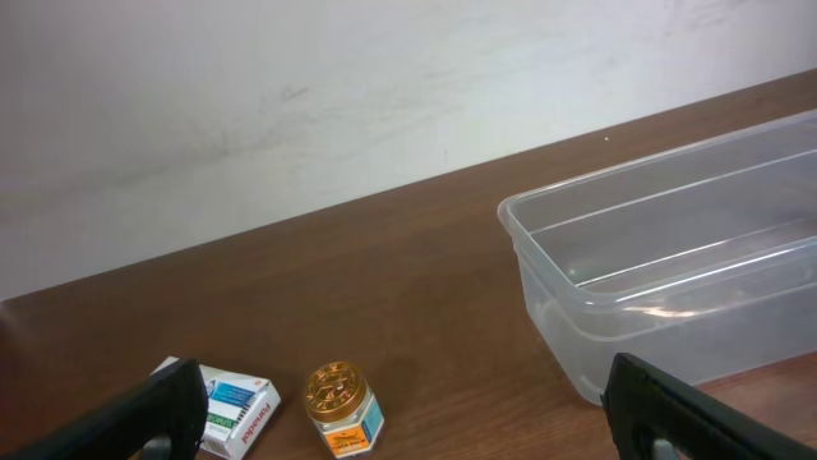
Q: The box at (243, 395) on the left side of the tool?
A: yes
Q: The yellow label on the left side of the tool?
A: yes
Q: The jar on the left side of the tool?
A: yes
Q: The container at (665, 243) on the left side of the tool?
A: no
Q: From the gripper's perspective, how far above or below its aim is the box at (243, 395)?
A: down by 168 millimeters
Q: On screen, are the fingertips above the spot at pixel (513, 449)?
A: yes
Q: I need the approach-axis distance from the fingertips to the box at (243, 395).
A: about 147 millimeters
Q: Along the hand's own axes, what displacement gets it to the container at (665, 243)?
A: right by 217 millimeters; down by 91 millimeters; forward by 239 millimeters
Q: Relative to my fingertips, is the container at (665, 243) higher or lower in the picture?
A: higher
